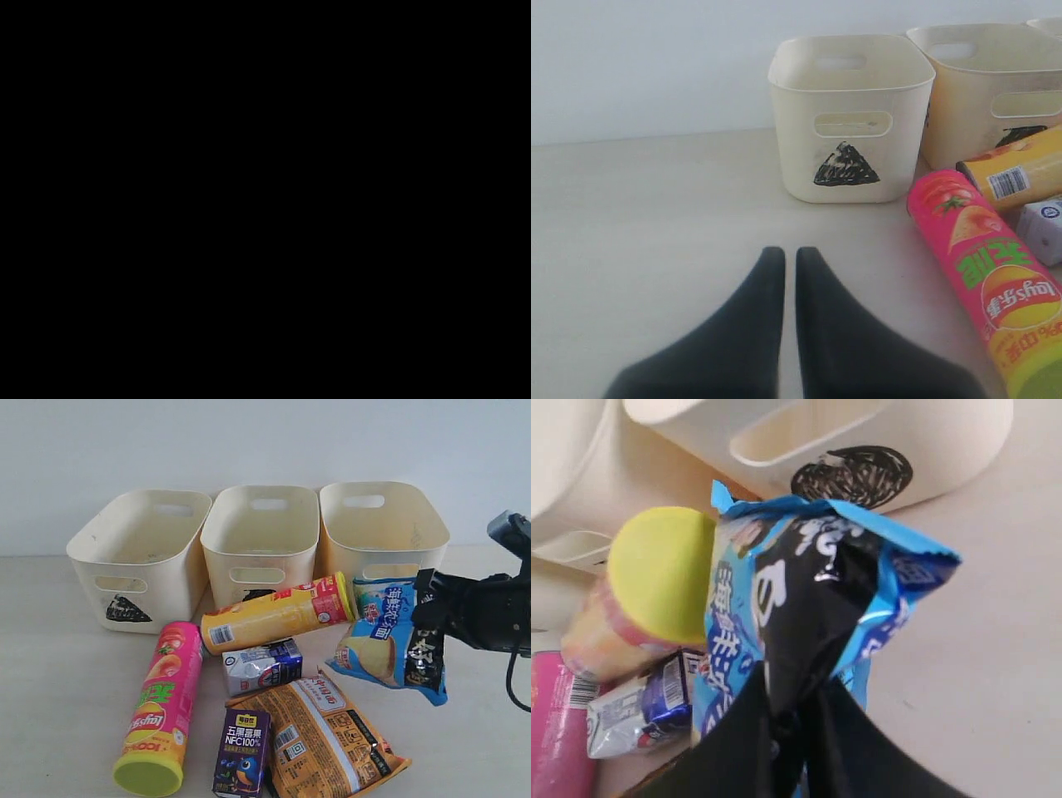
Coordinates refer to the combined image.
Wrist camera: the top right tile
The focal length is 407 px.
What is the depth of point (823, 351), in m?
0.06
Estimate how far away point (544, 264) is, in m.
0.42
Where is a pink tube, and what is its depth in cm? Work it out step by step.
Position in the image: (984, 266)
Edges: (963, 303), (1038, 263)
Span in pixels = √((1038 − 963)² + (303 − 263)²) = 85 px
Real span ≈ 6.0 cm
Distance from the camera = focal length × real span / span in pixels = 407 × 6.0 / 85 = 28.7 cm
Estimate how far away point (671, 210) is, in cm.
48.8
